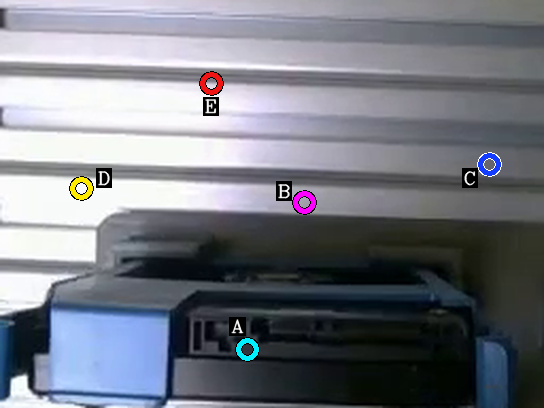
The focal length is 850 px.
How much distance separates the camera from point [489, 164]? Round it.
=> 34 centimeters
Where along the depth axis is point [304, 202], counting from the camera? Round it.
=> 34 centimeters
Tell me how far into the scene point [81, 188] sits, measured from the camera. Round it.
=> 35 centimeters
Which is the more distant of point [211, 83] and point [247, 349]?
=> point [211, 83]
